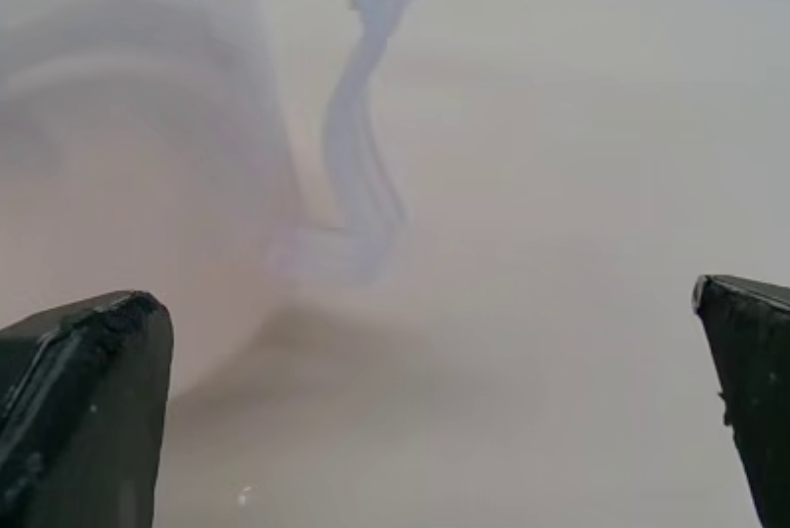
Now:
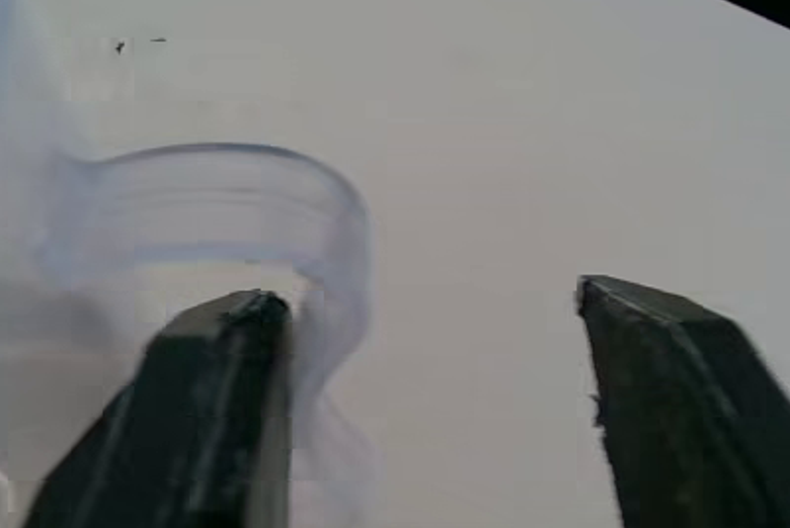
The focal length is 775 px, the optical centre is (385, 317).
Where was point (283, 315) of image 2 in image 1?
on the gripper
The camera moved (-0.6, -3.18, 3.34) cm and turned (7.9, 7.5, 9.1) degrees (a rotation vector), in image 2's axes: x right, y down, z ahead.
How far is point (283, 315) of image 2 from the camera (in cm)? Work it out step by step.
Same point in image 1: it moves with the camera, so can't triangulate
Depth by eye ≈ 8.6 cm
